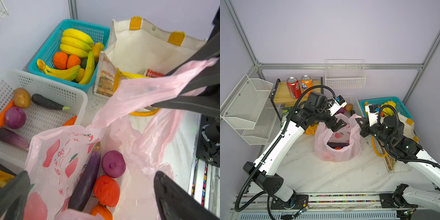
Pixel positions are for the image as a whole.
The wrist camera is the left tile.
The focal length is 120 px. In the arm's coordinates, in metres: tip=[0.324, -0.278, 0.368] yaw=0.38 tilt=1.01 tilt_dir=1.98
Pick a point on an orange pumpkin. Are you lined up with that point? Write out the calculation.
Orange pumpkin: pixel (101, 212)
Going straight down, the gripper lands at: (95, 185)
Error right in the image: about 0.013 m
Error up in the image: about -0.055 m
Image right, in the arm's axes = (cos(yaw), sin(yaw)) = (cos(0.38), sin(0.38)) = (0.929, 0.371)
Image up, in the arm's axes = (-sin(yaw), cos(yaw)) = (-0.371, 0.929)
Move = error right * image right + error up * image up = 0.013 * (0.929, 0.371) + (-0.055) * (-0.371, 0.929) = (0.032, -0.046) m
New position = tip + move = (0.324, -0.278) + (0.032, -0.046) = (0.356, -0.324) m
Length of the move = sqrt(0.032^2 + (-0.046)^2) = 0.056 m
Lined up (within 0.02 m)? 0.056 >= 0.02, so no
